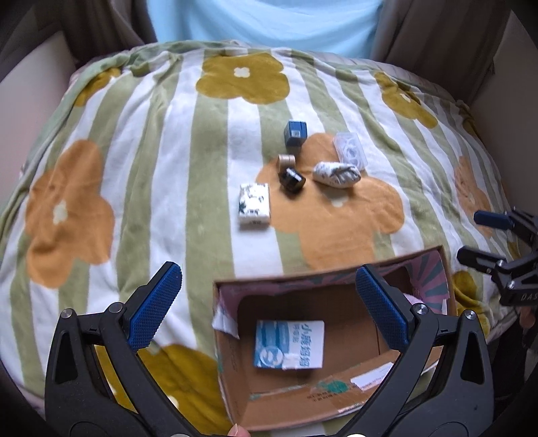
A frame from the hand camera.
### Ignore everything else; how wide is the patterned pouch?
45 millimeters

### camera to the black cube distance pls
344 millimeters

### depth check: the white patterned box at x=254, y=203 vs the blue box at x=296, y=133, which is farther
the blue box

